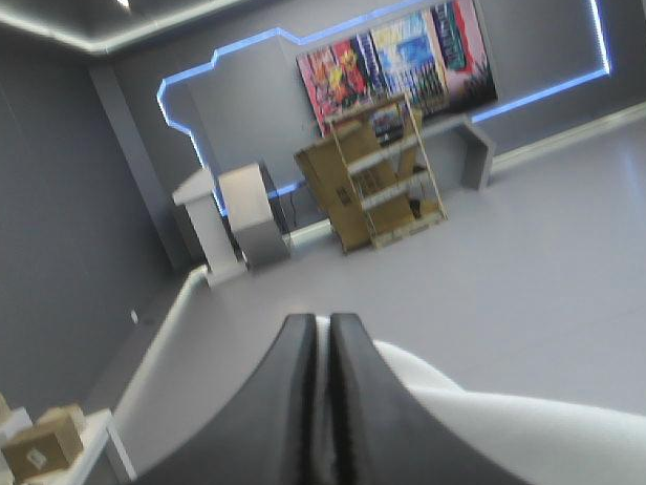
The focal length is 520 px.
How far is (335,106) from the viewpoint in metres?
4.67

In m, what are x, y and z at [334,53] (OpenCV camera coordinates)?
(0.099, -1.703, 4.577)

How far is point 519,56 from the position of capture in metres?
4.80

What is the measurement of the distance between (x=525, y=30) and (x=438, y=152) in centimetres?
145.5

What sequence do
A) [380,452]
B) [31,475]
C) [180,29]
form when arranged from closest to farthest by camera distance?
[380,452]
[31,475]
[180,29]

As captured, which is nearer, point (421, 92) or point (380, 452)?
point (380, 452)

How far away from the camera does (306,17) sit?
14.736 feet

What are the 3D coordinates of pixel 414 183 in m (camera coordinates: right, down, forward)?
(0.718, -0.465, 4.040)

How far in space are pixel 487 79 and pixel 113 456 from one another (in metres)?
4.28

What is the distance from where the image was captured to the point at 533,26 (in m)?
4.76

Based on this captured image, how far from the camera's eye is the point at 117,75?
4.48 meters

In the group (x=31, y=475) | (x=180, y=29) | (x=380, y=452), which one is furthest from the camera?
(x=180, y=29)

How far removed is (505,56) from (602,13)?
986 millimetres

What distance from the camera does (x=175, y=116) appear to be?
15.024ft

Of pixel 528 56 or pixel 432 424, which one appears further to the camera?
pixel 528 56

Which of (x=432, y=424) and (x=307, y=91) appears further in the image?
(x=307, y=91)

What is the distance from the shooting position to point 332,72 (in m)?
4.61

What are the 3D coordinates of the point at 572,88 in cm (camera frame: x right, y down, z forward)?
(236.5, -146.5, 490.7)

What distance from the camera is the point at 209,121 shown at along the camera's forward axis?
4.62 m

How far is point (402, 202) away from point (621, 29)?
287.7 cm

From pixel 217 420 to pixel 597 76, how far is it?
5.73 meters

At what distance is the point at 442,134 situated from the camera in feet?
14.94

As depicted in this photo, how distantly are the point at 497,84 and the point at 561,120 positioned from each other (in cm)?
72.5
